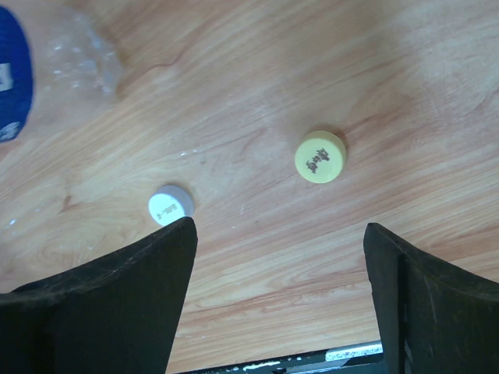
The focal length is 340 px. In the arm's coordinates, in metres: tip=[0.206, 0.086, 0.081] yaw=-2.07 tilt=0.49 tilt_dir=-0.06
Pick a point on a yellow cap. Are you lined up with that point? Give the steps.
Yellow cap: at (321, 149)
Spot straight below the gripper: (304, 174)
Offset right in the picture: about 0.011 m
Offset up in the picture: about 0.016 m
Picture right, in the arm's axes = (cos(yaw), sin(yaw)) = (cos(-2.07), sin(-2.07)) = (-0.479, -0.878)
Picture up, in the arm's axes = (-sin(yaw), cos(yaw)) = (0.878, -0.479)
Move = offset right * picture right + offset up * picture up = 0.011 * (-0.479, -0.878) + 0.016 * (0.878, -0.479) = (0.009, -0.017) m
Target = tip + move = (0.206, 0.086) + (0.009, -0.017) = (0.215, 0.069) m
Length of the move = sqrt(0.009^2 + (-0.017)^2) = 0.019 m
Lined up (within 0.02 m)? 0.019 < 0.02, so yes
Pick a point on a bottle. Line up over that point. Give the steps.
Bottle: at (41, 50)
Spot straight below the gripper: (304, 174)
Offset right in the picture: about -0.177 m
Offset up in the picture: about 0.070 m
Picture right, in the arm's axes = (cos(yaw), sin(yaw)) = (cos(-2.07), sin(-2.07)) = (-0.479, -0.878)
Picture up, in the arm's axes = (-sin(yaw), cos(yaw)) = (0.878, -0.479)
Move = offset right * picture right + offset up * picture up = -0.177 * (-0.479, -0.878) + 0.070 * (0.878, -0.479) = (0.146, 0.122) m
Target = tip + move = (0.206, 0.086) + (0.146, 0.122) = (0.352, 0.208) m
Length of the move = sqrt(0.146^2 + 0.122^2) = 0.190 m
Lined up already (within 0.02 m)? 0.190 >= 0.02, so no
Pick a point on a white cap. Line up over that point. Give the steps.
White cap: at (170, 202)
Spot straight below the gripper: (304, 174)
Offset right in the picture: about -0.095 m
Offset up in the picture: about -0.030 m
Picture right, in the arm's axes = (cos(yaw), sin(yaw)) = (cos(-2.07), sin(-2.07)) = (-0.479, -0.878)
Picture up, in the arm's axes = (-sin(yaw), cos(yaw)) = (0.878, -0.479)
Move = offset right * picture right + offset up * picture up = -0.095 * (-0.479, -0.878) + (-0.030) * (0.878, -0.479) = (0.019, 0.098) m
Target = tip + move = (0.206, 0.086) + (0.019, 0.098) = (0.225, 0.184) m
Length of the move = sqrt(0.019^2 + 0.098^2) = 0.100 m
Lined up already (within 0.02 m)? 0.100 >= 0.02, so no
